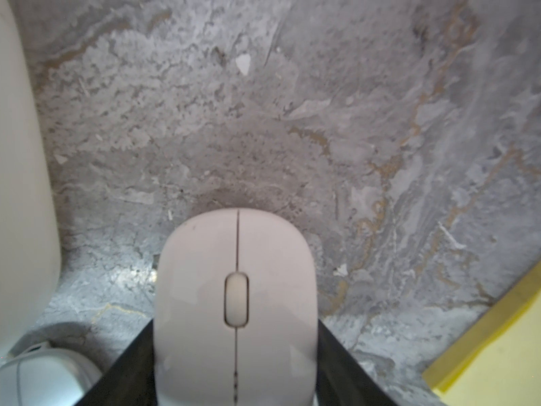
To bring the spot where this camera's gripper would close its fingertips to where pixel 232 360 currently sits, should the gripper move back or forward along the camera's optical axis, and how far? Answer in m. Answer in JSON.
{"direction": "back", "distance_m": 0.023}

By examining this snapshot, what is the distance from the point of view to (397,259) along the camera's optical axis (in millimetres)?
106

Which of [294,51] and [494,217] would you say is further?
[494,217]

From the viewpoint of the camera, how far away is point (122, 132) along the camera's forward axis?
77 mm

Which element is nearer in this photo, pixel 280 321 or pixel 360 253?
pixel 280 321

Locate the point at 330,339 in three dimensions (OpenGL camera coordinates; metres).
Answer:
(0.020, -0.044, -0.082)

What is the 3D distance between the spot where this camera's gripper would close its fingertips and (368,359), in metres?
0.069

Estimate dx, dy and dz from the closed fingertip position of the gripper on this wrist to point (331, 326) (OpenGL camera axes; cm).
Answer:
(4.1, -0.4, -1.7)

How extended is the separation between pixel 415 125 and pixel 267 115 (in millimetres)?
54

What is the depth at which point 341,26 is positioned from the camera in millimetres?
79

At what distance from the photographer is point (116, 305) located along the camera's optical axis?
3.75 inches

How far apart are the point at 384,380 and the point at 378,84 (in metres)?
0.129

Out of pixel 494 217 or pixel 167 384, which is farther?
pixel 494 217

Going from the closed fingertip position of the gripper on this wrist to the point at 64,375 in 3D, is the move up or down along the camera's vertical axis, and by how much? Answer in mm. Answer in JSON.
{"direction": "down", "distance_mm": 19}

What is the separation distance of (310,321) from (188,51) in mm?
95

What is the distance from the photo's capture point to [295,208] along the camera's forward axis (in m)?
0.094

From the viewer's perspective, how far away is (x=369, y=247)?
0.103 metres

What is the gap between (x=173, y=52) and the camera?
73mm

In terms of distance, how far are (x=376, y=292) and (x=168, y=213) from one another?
96 mm

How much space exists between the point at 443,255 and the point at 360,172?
0.052m

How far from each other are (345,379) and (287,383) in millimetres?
19

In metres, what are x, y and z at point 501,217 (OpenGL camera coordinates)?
(0.091, -0.005, -0.106)

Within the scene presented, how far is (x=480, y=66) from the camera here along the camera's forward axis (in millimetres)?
89

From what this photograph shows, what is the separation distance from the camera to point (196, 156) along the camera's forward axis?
83mm

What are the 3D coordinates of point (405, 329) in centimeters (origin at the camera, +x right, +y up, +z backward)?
(6.2, -5.5, -11.7)
